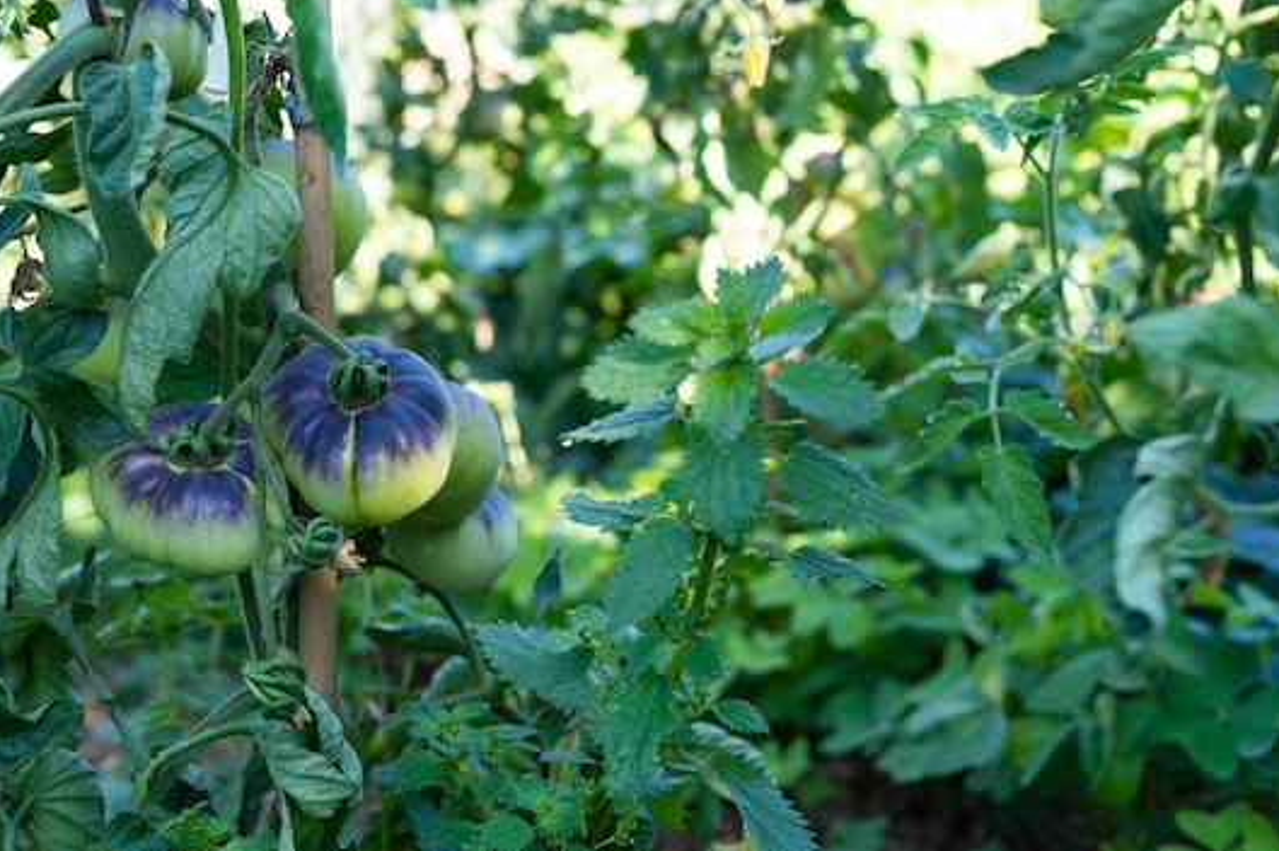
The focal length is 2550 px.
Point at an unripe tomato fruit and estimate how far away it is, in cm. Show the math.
Location: (361, 433)
Endpoints: (269, 383), (446, 477)
Size in the image = sqrt((446 - 269)^2 + (477 - 383)^2) = 200 px
Actual size: about 8.0 cm
Distance = focal length * actual size / size in the image = 2550 * 8.0 / 200 = 102.0 cm
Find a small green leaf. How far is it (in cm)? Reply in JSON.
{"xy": [1106, 20], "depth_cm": 90.8}
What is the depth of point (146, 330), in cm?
96.1
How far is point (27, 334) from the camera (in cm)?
100.6
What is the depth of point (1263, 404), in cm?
80.3
